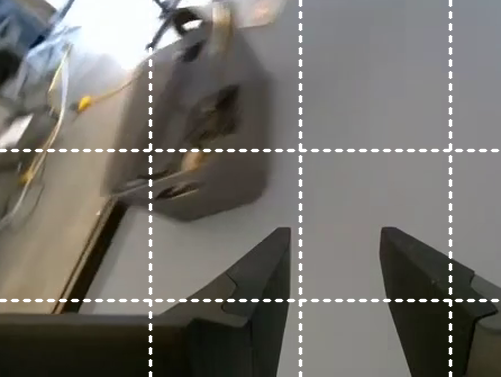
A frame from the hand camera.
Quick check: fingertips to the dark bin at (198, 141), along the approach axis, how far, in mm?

285 mm

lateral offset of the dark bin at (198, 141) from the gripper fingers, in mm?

122 mm left

